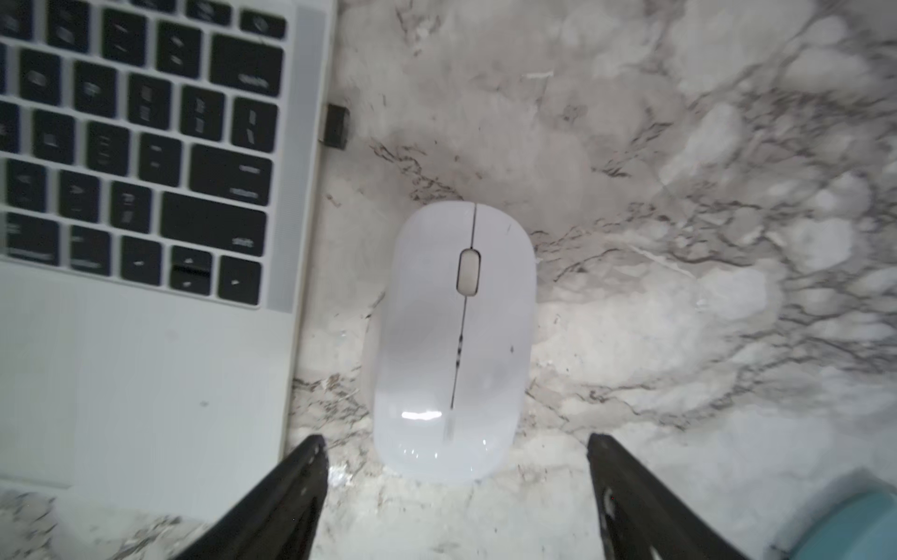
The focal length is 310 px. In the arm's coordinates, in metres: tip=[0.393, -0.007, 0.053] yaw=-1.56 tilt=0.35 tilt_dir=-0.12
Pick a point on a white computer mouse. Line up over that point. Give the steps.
White computer mouse: pixel (459, 304)
Where the gripper would land: (450, 420)
Error right in the picture ≈ 0.003 m
Error up in the picture ≈ 0.039 m
Picture right, in the arm's axes = (cos(yaw), sin(yaw)) = (cos(-1.56), sin(-1.56)) = (0.011, -1.000)
Picture up, in the arm's axes = (-sin(yaw), cos(yaw)) = (1.000, 0.011)
Move = error right * picture right + error up * picture up = 0.003 * (0.011, -1.000) + 0.039 * (1.000, 0.011) = (0.039, -0.003) m
New position = tip + move = (0.393, -0.007) + (0.039, -0.003) = (0.432, -0.010) m
Distance to move = sqrt(0.039^2 + (-0.003)^2) = 0.039 m
Lined up to begin with (within 0.02 m)? 0.039 >= 0.02, so no
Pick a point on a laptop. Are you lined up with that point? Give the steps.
Laptop: pixel (163, 100)
Where the gripper would land: (450, 420)
Error right in the picture ≈ -0.105 m
Error up in the picture ≈ 0.107 m
Picture right, in the arm's axes = (cos(yaw), sin(yaw)) = (cos(-1.56), sin(-1.56)) = (0.011, -1.000)
Picture up, in the arm's axes = (-sin(yaw), cos(yaw)) = (1.000, 0.011)
Move = error right * picture right + error up * picture up = -0.105 * (0.011, -1.000) + 0.107 * (1.000, 0.011) = (0.106, 0.106) m
New position = tip + move = (0.393, -0.007) + (0.106, 0.106) = (0.499, 0.099) m
Distance to move = sqrt(0.106^2 + 0.106^2) = 0.150 m
Lined up (within 0.02 m)? 0.150 >= 0.02, so no
